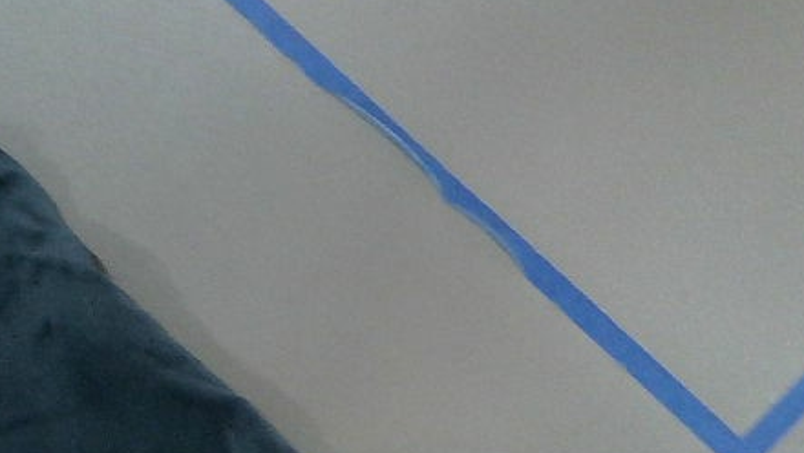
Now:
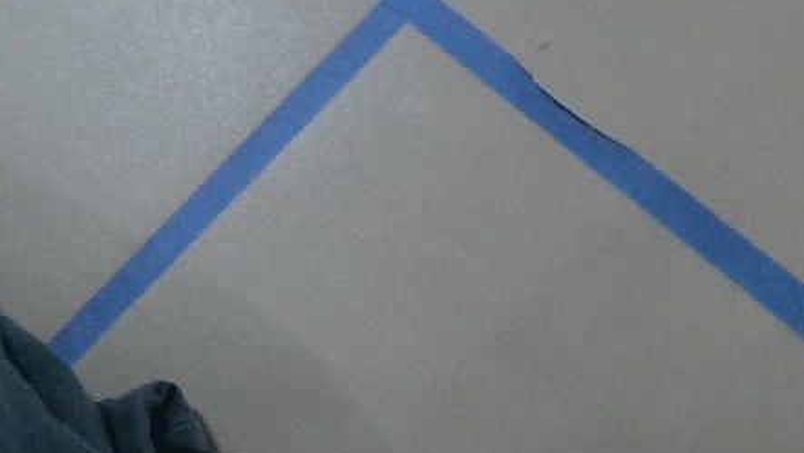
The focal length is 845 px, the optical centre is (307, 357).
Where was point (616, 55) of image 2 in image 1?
out of view
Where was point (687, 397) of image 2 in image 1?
[146, 24]
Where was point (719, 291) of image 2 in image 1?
out of view
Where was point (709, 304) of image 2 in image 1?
out of view
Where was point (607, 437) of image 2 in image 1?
[101, 51]
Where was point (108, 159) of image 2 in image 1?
out of view
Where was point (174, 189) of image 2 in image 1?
out of view
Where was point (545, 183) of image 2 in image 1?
out of view
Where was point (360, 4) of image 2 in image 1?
out of view
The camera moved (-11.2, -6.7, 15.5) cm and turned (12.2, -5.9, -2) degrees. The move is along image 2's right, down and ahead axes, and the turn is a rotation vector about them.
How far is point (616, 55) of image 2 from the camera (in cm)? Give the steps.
Match in image 1: out of view, so can't triangulate
Estimated depth ~ 21.4 cm
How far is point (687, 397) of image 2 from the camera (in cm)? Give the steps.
Match in image 1: (146, 24)
Lens distortion: small
Without the rotation = (146, 24) rotated by (-12.2, 5.9, 2) degrees = (249, 218)
Shift in x = 249 - 687 = -438 px
Pixels from centre = 249 - 307 = -58 px
Depth = (focal length * move right - pixels from centre * move ahead) / shift = (845 * (-11.2) - (-58) * 15.5) / (-438) = (-9464 - (-899)) / (-438) = -8565 / (-438) = 19.6 cm
